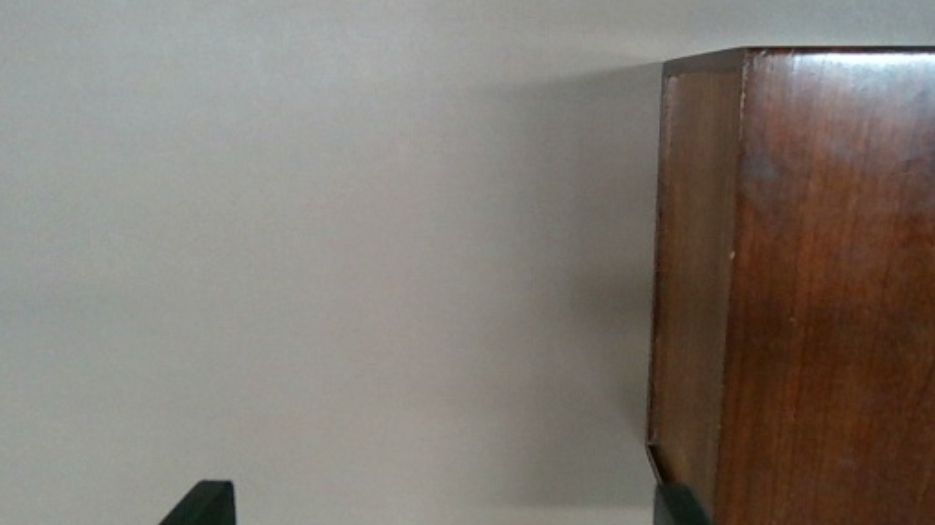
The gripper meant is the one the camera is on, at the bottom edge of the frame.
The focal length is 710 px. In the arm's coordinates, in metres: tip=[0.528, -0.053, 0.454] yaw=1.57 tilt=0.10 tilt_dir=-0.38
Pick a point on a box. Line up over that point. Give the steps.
Box: pixel (888, 336)
Where the gripper would land: (496, 227)
Offset right in the picture: about 0.232 m
Offset up in the picture: about -0.036 m
Picture right, in the arm's axes = (cos(yaw), sin(yaw)) = (cos(1.57), sin(1.57)) = (0.001, 1.000)
Picture up, in the arm's axes = (-sin(yaw), cos(yaw)) = (-1.000, 0.001)
Move = offset right * picture right + offset up * picture up = 0.232 * (0.001, 1.000) + (-0.036) * (-1.000, 0.001) = (0.036, 0.232) m
New position = tip + move = (0.528, -0.053) + (0.036, 0.232) = (0.564, 0.179) m
Distance to move = sqrt(0.036^2 + 0.232^2) = 0.235 m
Lined up already (within 0.02 m)? 0.235 >= 0.02, so no
